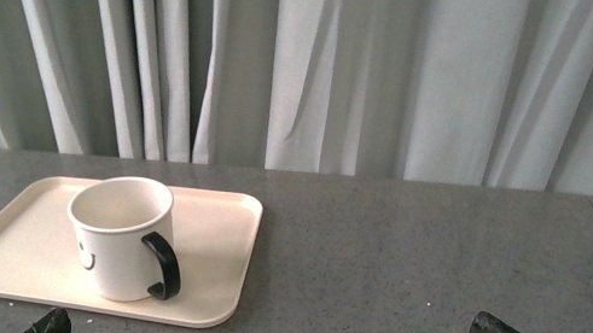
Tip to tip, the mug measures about 4.8 inches.
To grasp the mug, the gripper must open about 3.2 inches.
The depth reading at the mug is 19.1 inches.
